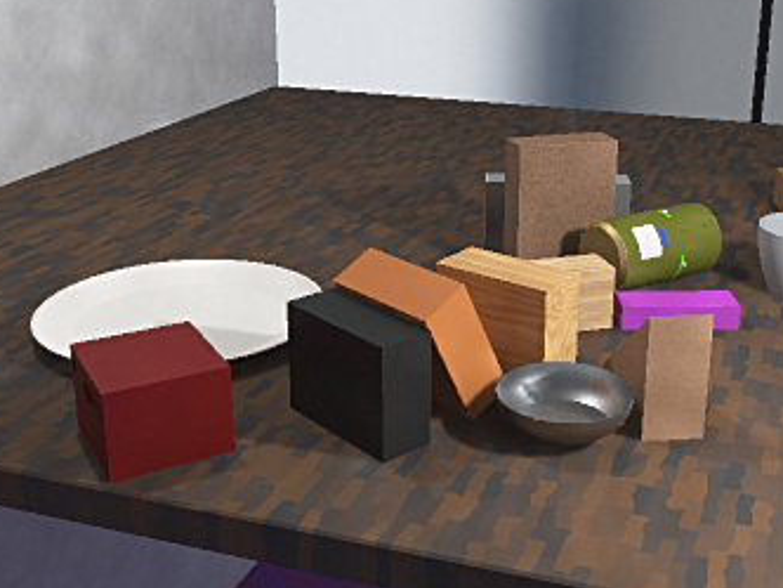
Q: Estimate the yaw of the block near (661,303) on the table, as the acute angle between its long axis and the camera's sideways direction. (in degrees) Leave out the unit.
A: 1
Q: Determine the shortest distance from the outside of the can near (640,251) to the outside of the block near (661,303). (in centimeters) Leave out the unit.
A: 2.3
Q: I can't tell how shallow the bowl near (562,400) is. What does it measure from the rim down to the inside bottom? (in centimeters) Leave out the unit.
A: 2.3
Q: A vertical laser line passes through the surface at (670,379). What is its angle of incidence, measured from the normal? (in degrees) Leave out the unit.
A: 90
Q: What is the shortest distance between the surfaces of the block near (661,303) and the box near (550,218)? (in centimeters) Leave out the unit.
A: 9.9
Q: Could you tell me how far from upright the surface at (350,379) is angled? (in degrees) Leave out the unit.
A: 0
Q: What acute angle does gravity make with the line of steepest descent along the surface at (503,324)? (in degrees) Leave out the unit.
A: 0
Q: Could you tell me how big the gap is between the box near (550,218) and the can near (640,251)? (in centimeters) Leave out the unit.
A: 0.7
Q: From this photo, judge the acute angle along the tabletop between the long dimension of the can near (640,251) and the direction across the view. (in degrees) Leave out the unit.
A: 29
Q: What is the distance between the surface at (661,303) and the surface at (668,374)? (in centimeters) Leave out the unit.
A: 19.8
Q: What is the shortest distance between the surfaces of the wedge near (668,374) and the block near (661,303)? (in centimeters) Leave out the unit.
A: 6.8
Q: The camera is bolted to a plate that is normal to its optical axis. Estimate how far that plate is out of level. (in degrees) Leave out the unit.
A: 69
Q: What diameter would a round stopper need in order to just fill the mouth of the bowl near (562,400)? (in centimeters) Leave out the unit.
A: 9.0
